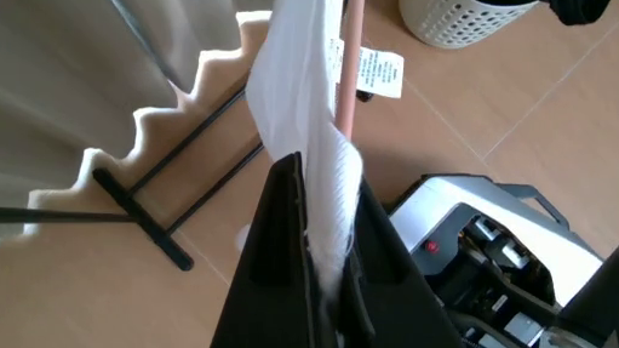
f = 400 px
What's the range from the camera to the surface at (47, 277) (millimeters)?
1039 millimeters
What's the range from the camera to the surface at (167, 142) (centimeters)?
113.4 centimeters
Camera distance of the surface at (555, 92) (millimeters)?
1301 millimeters
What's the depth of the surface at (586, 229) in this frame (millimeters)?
1243 millimeters
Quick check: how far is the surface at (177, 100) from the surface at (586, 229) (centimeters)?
129.7 centimeters
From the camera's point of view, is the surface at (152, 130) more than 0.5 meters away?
yes
